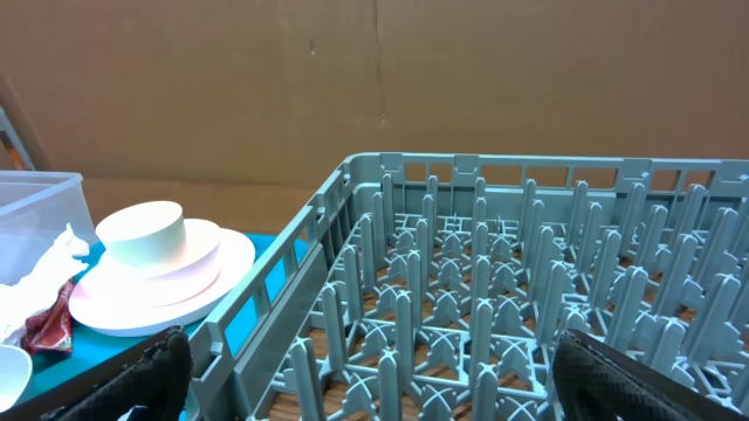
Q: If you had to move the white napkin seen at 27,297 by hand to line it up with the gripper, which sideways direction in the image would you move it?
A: Right.
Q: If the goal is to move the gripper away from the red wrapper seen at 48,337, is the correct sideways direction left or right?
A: Right.
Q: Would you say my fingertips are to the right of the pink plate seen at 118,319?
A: Yep.
